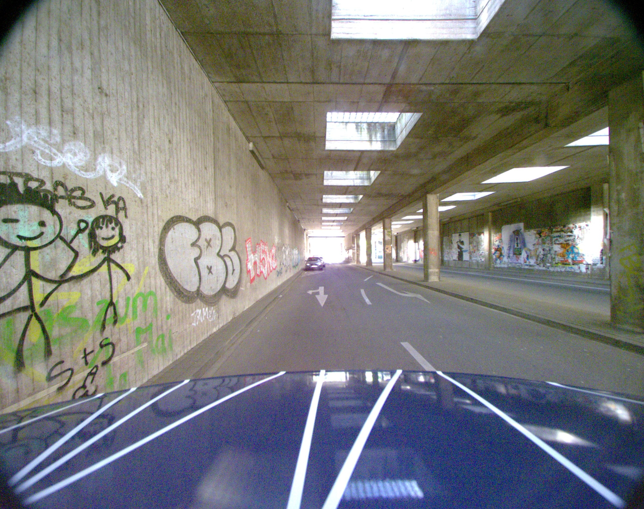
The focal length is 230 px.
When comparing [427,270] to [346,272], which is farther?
[346,272]

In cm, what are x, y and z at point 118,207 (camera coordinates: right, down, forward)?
(-218, -53, 240)

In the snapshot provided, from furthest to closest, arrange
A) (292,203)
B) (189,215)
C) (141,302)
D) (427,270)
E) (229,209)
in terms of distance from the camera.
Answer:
1. (292,203)
2. (427,270)
3. (229,209)
4. (189,215)
5. (141,302)

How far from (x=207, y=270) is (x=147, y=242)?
1.49 meters

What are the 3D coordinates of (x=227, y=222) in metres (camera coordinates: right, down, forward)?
(-2.20, -0.79, 5.17)

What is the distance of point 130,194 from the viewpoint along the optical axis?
255 cm

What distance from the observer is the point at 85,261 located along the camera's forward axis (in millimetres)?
2070

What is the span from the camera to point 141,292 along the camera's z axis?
2.67m

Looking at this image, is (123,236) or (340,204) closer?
(123,236)

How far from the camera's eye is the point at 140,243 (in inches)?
106

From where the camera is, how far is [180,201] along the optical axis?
349 centimetres

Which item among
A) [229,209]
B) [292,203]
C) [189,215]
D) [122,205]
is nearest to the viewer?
[122,205]

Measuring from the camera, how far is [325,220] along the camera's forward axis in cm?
2235

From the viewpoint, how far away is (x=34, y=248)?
1692mm

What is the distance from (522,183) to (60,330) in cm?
1565

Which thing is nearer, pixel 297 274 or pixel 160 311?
pixel 160 311

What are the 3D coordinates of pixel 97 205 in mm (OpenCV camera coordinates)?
(-2187, -497, 2187)

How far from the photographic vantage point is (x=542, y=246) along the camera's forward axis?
44.8 feet

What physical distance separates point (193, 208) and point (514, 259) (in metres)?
19.4

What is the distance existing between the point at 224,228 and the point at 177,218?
166 cm

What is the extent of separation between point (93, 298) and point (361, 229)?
26706mm

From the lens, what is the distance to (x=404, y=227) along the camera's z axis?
3073cm

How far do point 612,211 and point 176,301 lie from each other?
283 inches
